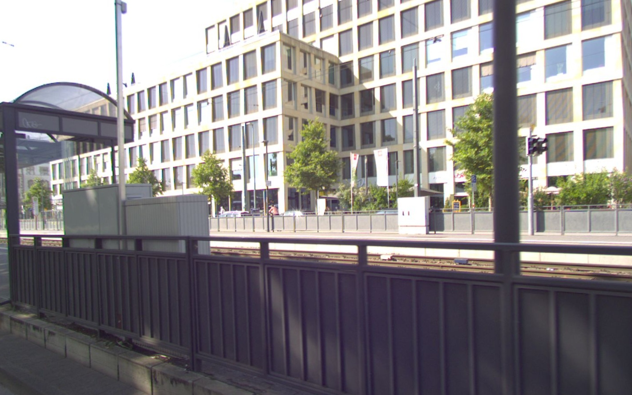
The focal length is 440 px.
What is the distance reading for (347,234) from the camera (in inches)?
90.9

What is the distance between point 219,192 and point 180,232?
130 ft

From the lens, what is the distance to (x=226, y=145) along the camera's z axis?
167 ft

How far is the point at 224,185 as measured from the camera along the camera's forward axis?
139 feet

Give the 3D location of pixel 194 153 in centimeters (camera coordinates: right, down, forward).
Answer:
(-1513, -537, 5447)

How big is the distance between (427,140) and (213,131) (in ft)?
80.3

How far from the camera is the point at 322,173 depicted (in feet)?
109

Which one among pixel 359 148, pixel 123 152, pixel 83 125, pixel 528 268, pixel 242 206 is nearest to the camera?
pixel 123 152

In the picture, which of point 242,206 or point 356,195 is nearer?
point 356,195

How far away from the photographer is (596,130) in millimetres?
39880

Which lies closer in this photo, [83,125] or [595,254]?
[83,125]

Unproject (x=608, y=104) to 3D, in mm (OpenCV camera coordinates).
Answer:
(24148, -7442, 39310)

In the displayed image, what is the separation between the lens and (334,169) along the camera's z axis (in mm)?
35029

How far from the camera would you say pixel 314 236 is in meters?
2.44

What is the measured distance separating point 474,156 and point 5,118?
81.6 ft

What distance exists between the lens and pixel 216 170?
4258cm

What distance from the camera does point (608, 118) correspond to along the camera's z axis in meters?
39.0

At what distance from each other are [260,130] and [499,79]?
46661mm

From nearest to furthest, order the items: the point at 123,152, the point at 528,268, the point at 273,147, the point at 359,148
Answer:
the point at 123,152 < the point at 528,268 < the point at 273,147 < the point at 359,148

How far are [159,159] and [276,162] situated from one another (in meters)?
21.1

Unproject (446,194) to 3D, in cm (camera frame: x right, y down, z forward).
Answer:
(1337, -28, 4721)

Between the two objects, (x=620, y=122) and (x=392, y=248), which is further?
(x=620, y=122)

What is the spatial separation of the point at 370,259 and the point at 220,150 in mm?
41218
